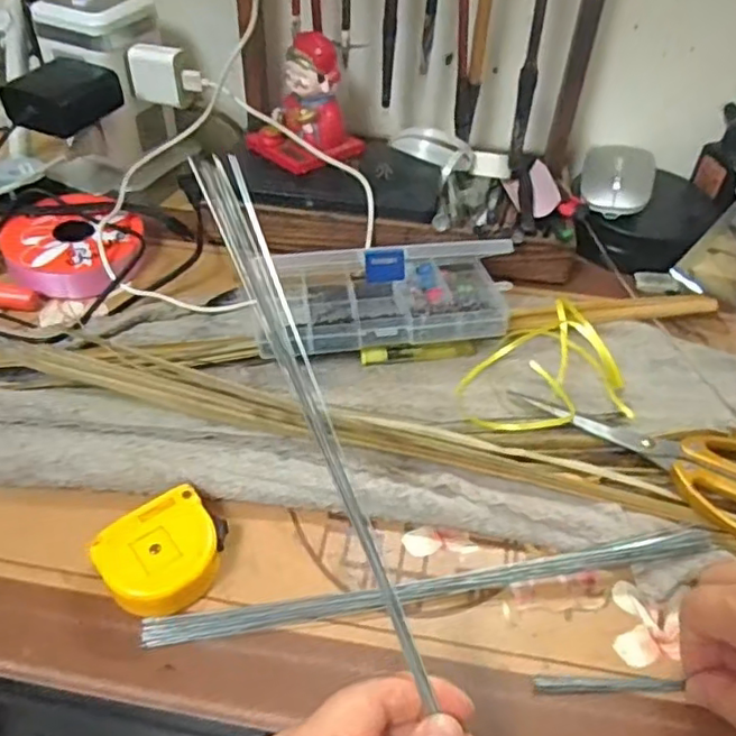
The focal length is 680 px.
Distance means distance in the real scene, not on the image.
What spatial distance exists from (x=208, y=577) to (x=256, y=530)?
0.041 meters

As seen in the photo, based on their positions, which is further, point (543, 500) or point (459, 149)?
point (459, 149)

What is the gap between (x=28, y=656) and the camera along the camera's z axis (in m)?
0.329

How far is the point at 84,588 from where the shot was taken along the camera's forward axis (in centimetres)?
34.9

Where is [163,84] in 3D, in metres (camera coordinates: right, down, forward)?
(-0.163, -0.225, 0.539)

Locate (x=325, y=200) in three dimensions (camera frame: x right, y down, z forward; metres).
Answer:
(-0.033, -0.132, 0.533)

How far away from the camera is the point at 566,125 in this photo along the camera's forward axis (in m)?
0.572

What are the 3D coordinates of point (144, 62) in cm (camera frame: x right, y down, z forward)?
(-17.6, -24.0, 53.3)

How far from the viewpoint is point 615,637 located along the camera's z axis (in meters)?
0.347

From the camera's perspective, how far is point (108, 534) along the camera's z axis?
13.72 inches

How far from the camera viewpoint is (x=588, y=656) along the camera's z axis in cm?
33.7

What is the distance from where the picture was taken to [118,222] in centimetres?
52.7

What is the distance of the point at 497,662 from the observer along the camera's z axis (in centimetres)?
33.3

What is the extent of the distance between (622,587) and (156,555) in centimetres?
24.6

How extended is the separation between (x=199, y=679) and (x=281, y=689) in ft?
0.129

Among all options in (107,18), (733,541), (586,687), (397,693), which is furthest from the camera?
(107,18)

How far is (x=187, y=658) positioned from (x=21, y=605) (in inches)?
3.59

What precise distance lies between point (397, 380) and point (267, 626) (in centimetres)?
18.6

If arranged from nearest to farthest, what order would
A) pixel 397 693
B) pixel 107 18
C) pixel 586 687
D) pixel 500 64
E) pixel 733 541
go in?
pixel 397 693 < pixel 586 687 < pixel 733 541 < pixel 107 18 < pixel 500 64

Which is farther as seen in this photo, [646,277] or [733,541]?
[646,277]

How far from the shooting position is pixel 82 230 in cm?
51.4

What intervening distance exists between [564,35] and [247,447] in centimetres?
40.9
